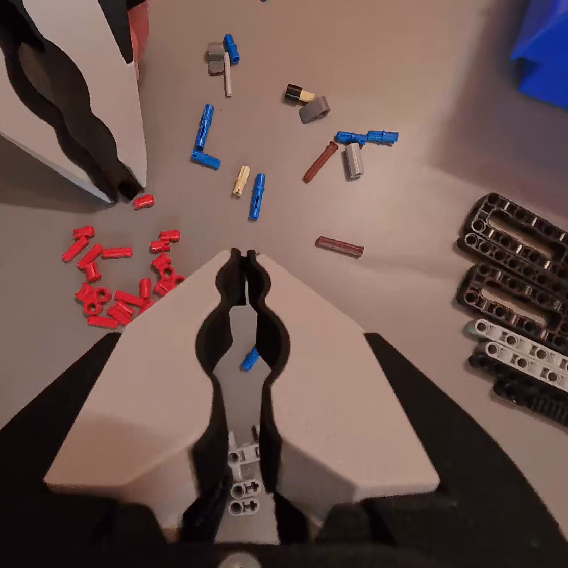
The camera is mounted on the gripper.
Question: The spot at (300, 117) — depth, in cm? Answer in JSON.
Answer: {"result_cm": 22.9}

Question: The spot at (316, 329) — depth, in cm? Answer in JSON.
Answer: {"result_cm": 9.7}

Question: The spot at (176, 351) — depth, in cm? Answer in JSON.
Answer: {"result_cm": 8.7}

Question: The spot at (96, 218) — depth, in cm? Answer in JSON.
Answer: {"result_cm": 21.2}

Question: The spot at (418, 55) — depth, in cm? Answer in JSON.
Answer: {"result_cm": 23.9}

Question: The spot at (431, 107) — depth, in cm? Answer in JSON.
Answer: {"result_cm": 23.6}

